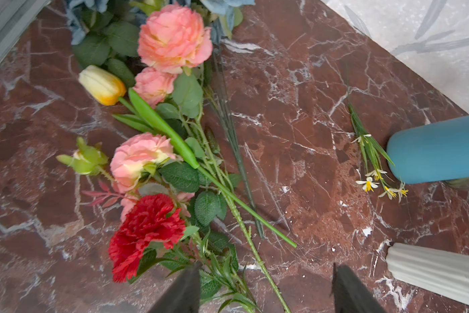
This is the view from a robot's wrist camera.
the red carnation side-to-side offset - left 104 mm
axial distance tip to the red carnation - 80 mm
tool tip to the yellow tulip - 269 mm
